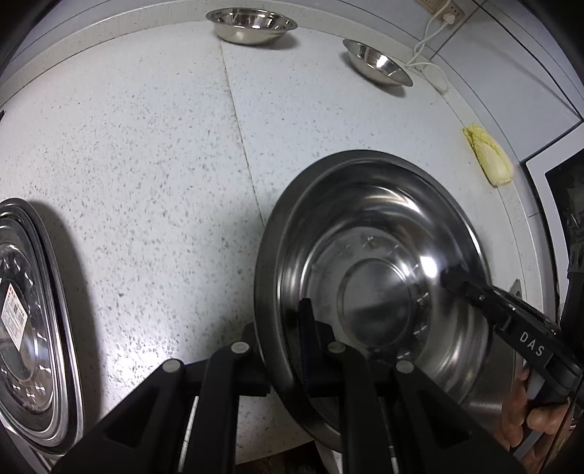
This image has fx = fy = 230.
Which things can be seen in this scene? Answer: Metal bowls, stacked metal plates or trays, a yellow cloth-like item, a white cable, a black gripper and part of a hand are in view.
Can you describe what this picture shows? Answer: A black gripper holds a shiny metal bowl over a pale speckled countertop with other metal dishes and a yellow cloth-like item on it.
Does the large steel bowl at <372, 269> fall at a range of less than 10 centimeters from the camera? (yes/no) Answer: no
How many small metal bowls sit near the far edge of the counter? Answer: There are two small metal bowls.
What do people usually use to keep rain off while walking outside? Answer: An umbrella
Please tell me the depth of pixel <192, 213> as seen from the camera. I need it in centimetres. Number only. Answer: 12.7
